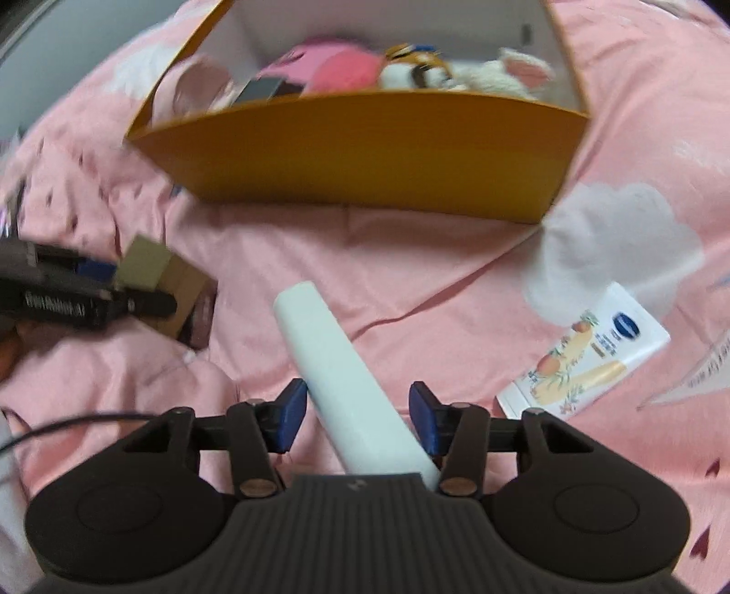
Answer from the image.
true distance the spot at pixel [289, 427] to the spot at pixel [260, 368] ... 135 mm
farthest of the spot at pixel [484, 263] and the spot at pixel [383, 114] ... the spot at pixel [484, 263]
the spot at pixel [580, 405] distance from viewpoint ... 164 mm
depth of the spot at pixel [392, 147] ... 177 mm
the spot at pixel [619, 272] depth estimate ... 180 mm
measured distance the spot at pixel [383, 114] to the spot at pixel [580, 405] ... 193 mm
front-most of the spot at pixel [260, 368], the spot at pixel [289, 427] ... the spot at pixel [289, 427]
